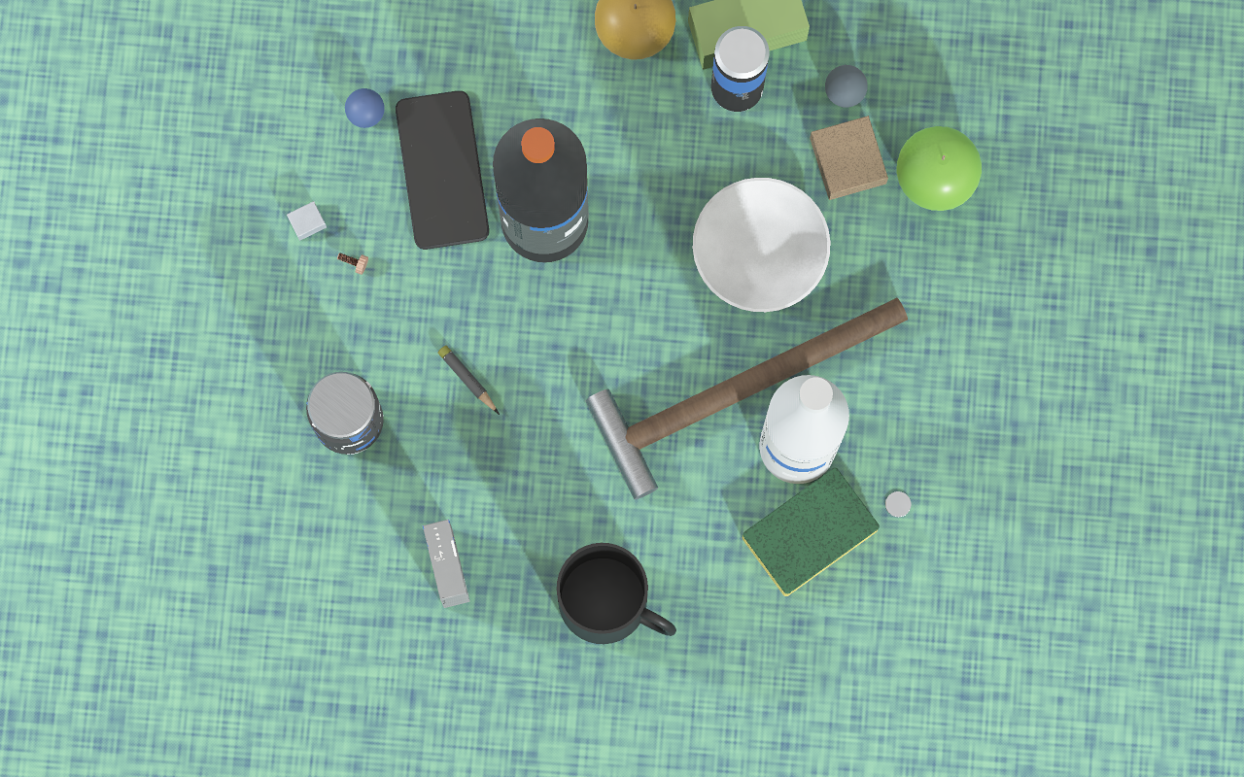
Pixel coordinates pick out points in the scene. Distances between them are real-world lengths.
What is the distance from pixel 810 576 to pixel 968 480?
0.19 meters

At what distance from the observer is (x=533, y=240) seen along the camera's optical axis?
10.496ft

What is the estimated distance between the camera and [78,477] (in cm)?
325.6

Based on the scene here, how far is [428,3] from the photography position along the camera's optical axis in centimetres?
334.2

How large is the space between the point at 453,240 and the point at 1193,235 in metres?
0.74

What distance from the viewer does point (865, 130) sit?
3293mm

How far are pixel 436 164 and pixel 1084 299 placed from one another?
663 mm

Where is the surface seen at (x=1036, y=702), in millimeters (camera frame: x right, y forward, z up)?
(406, 3220, -308)

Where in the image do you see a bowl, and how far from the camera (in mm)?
[761,245], 3295 mm

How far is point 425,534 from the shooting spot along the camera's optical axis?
317.1cm

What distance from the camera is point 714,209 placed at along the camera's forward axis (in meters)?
3.28

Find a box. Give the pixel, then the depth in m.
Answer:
(446,563), 3.166 m

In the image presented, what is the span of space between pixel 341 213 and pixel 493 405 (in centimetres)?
25.1

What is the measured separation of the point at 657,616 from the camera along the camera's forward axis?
10.319 ft

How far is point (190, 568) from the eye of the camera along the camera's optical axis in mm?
3240

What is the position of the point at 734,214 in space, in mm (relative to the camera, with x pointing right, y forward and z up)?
(113, 3296, 175)
